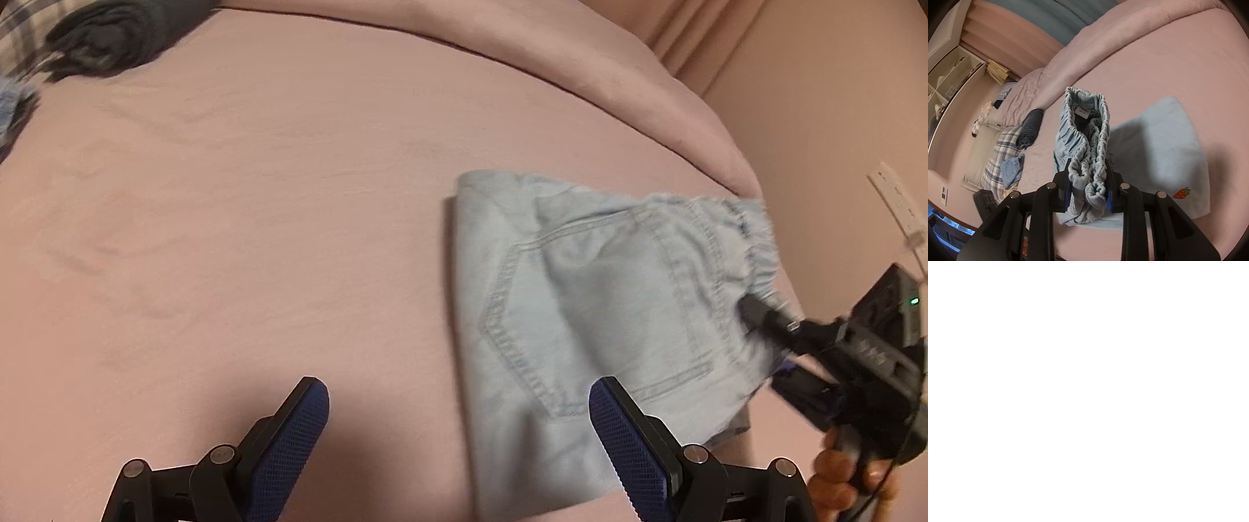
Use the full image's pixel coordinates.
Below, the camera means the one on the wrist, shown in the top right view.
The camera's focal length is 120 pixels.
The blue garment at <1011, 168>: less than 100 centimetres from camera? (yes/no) Yes.
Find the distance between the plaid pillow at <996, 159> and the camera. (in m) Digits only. 0.740
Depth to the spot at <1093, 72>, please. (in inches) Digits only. 17.4
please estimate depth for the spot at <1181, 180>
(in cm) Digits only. 10.4
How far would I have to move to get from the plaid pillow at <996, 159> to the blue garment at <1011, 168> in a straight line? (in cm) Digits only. 27.4
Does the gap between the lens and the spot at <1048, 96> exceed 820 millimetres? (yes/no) No.
